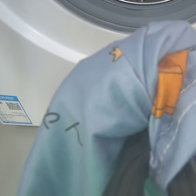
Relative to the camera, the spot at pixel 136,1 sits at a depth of 34 cm.
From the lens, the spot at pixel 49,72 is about 42 cm away.
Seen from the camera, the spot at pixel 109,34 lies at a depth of 36 cm.
